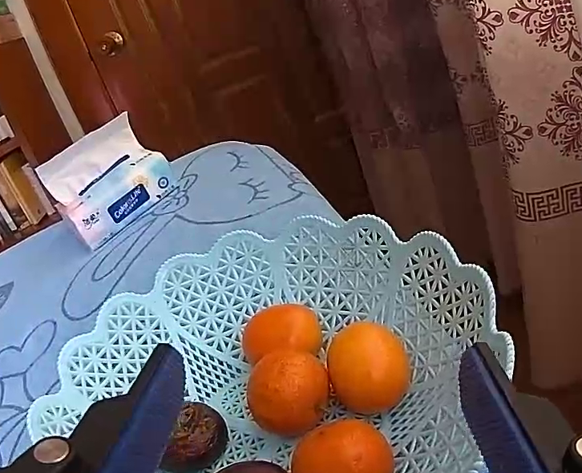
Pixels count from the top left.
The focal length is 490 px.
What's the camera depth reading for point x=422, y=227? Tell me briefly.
Judging by eye, point x=422, y=227 is 111.2 centimetres from the camera.
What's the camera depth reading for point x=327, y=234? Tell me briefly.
Judging by eye, point x=327, y=234 is 27.5 centimetres from the camera.
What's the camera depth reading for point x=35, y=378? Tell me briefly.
Judging by eye, point x=35, y=378 is 33.8 centimetres from the camera.
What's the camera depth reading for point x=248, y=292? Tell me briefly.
Judging by eye, point x=248, y=292 is 29.0 centimetres from the camera.
